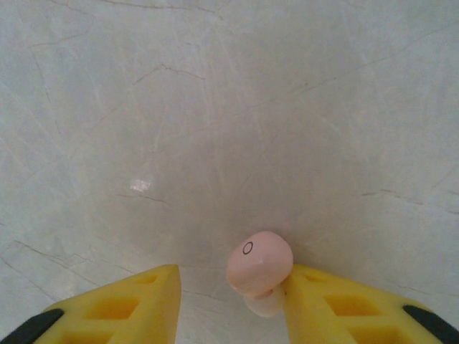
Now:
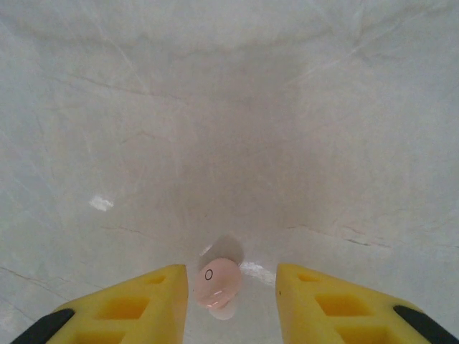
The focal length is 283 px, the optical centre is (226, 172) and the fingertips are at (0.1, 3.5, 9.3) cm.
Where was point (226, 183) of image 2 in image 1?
[274, 133]
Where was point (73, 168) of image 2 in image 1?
[81, 121]
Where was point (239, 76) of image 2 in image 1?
out of view
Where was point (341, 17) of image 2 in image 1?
out of view
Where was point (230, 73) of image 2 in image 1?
out of view
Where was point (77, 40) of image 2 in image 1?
out of view
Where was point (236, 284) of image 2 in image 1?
[281, 262]
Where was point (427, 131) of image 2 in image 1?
out of view
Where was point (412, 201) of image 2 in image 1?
out of view
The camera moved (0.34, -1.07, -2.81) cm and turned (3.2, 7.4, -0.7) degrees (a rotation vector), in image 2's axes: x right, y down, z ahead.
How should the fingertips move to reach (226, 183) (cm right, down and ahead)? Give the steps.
Match in image 1: (274, 133)
Lens distortion: small
Without the rotation = (274, 133) rotated by (-3.2, -7.4, 0.7) degrees = (237, 150)
Shift in y = 150 - 183 = -33 px
Pixels from centre = 150 - 172 = -22 px
Depth = (focal length · move down - pixels from centre · move ahead) / shift = (283 · (-1.07) - (-22) · (-2.81)) / (-33) = (-302.81 - 61.82) / (-33) = -364.63 / (-33) = 11.0 cm
Right of the camera = (x - centre x) · depth / focal length = (226 - 226) · 11.0 / 283 = 0.0 cm
Down from the camera = (y - centre y) · depth / focal length = (183 - 172) · 11.0 / 283 = 0.4 cm
Offset = (right, down, depth) - fingertips = (0.0, 0.4, 11.0) - (0.1, 3.5, 9.3) = (-0.1, -3.1, 1.7) cm
Between the fingers? no
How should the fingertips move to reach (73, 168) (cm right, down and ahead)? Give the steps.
Match in image 1: (81, 121)
Lens distortion: small
Without the rotation = (81, 121) rotated by (-3.2, -7.4, 0.7) degrees = (34, 132)
Shift in x = 34 - 73 = -39 px
Pixels from centre = 34 - 226 = -192 px
Depth = (focal length · move right - pixels from centre · move ahead) / shift = (283 · 0.34 - (-192) · (-2.81)) / (-39) = (96.22 - 539.52) / (-39) = -443.3 / (-39) = 11.4 cm
Right of the camera = (x - centre x) · depth / focal length = (73 - 226) · 11.4 / 283 = -6.2 cm
Down from the camera = (y - centre y) · depth / focal length = (168 - 172) · 11.4 / 283 = -0.2 cm
Offset = (right, down, depth) - fingertips = (-6.2, -0.2, 11.4) - (0.1, 3.5, 9.3) = (-6.3, -3.7, 2.1) cm
Between the fingers? no
